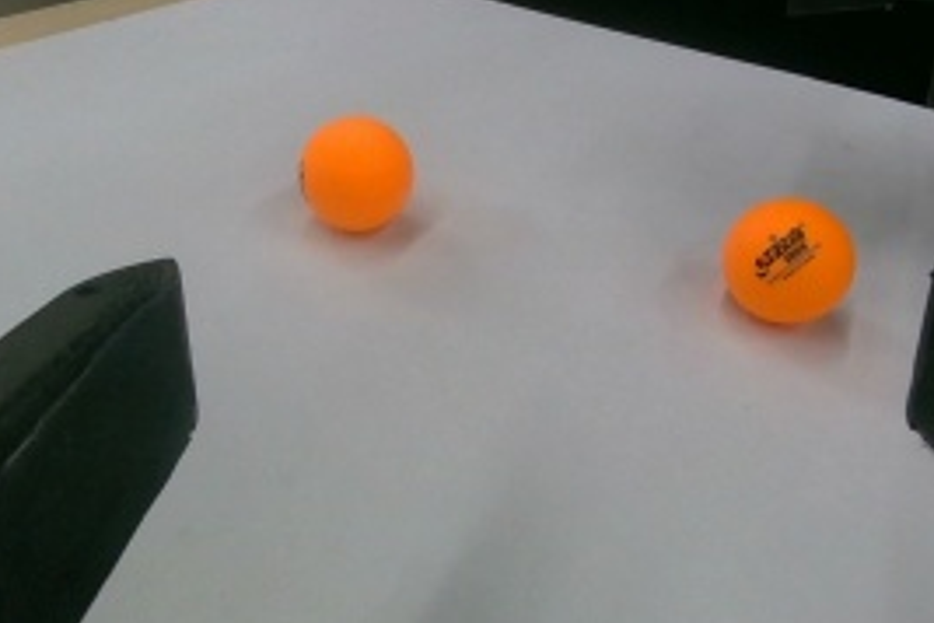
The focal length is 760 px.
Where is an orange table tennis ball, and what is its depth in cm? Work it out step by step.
Pixel: (788, 260)
Opposite edges: (743, 306), (834, 214)
Size in pixels = sqrt((834 - 743)^2 + (306 - 214)^2) = 129 px
Actual size ≈ 3.9 cm
Distance from the camera = focal length * actual size / size in pixels = 760 * 3.9 / 129 = 23.0 cm
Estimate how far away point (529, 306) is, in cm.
24.9
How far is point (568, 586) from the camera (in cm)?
16.7
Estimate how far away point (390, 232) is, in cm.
27.7
